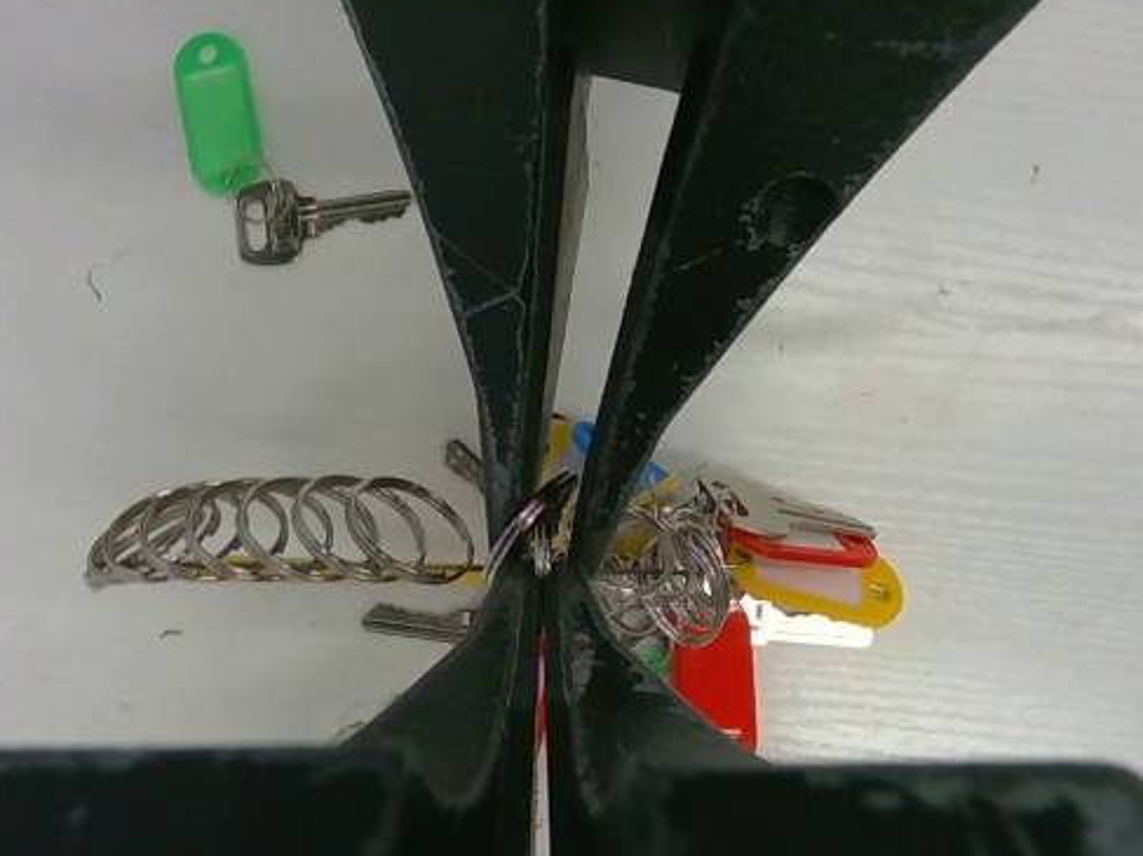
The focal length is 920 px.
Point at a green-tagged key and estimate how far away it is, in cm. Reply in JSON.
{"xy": [217, 99], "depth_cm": 26.3}
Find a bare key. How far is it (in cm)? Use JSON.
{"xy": [278, 216], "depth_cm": 26.0}
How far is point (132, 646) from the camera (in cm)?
26.5
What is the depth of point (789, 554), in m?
0.228
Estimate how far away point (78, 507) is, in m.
0.267
